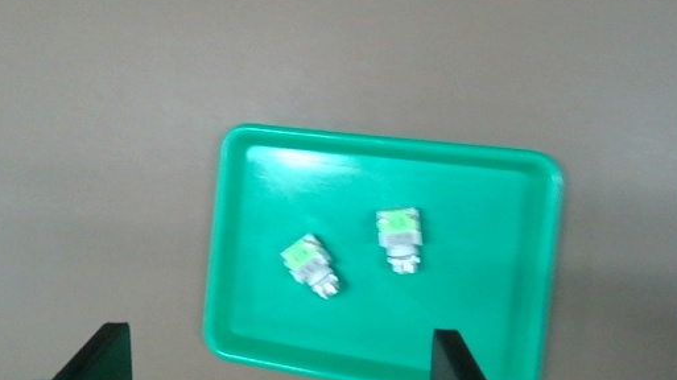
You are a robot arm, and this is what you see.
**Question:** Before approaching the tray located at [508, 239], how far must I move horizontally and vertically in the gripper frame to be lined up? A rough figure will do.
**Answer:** To center the tray located at [508, 239] on the tool axis, the gripper moves 20 centimeters right and 4 centimeters down.

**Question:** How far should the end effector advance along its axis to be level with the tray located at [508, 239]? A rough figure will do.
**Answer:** Around 34 centimeters forward.

